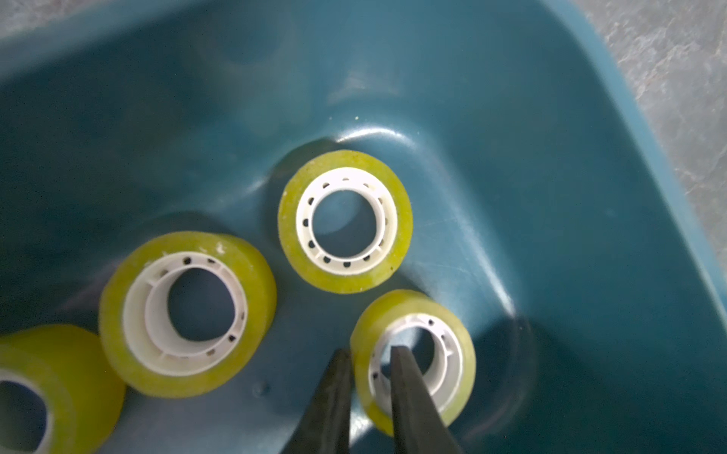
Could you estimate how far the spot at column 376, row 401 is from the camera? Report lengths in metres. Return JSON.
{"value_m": 0.084}
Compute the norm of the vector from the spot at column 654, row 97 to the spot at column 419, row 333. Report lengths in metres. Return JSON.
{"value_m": 0.188}
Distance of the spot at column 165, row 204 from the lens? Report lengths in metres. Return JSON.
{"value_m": 0.093}
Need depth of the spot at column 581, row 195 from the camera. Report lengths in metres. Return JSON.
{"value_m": 0.077}
